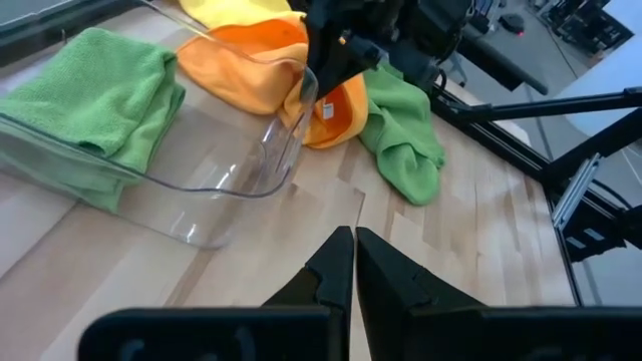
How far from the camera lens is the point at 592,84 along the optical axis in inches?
130.25

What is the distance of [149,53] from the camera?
0.956ft

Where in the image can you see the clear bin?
[232,170]

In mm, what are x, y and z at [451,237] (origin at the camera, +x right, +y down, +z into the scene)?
(168, 70, 426)

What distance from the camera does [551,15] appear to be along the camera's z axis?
4423mm

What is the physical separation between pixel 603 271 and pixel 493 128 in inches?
93.10

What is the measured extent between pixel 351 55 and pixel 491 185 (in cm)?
39.2

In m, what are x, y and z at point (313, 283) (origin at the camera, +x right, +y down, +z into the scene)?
(-0.002, 0.021, 0.067)

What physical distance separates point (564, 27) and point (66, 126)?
5.69 meters

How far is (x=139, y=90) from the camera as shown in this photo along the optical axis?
0.28 meters

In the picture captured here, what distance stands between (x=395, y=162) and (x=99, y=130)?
12.61 inches

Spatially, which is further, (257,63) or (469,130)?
(469,130)

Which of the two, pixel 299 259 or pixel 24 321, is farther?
pixel 299 259

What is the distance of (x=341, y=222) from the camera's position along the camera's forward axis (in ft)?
1.16

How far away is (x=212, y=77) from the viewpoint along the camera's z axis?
14.77 inches

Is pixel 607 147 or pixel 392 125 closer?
pixel 392 125

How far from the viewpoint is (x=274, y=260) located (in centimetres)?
29.3

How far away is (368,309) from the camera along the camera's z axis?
0.08m
